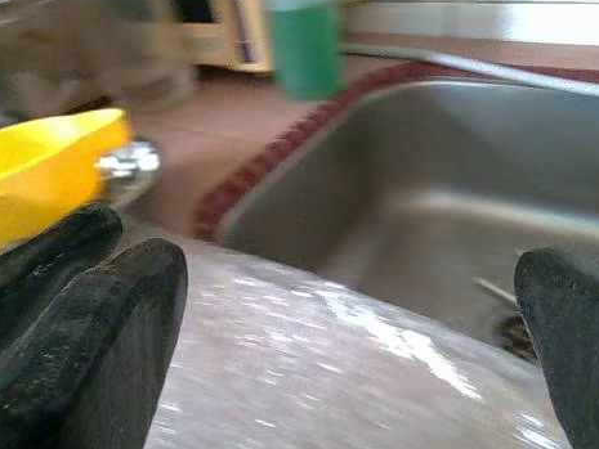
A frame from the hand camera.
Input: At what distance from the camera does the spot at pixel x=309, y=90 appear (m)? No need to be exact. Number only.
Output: 0.46
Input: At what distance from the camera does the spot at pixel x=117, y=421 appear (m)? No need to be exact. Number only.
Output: 0.07
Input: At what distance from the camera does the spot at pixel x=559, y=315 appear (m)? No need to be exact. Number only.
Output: 0.09
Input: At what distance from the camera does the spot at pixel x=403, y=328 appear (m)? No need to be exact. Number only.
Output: 0.21
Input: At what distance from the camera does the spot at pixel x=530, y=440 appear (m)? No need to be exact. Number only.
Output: 0.16
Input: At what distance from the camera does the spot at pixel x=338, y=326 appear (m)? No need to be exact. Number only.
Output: 0.22
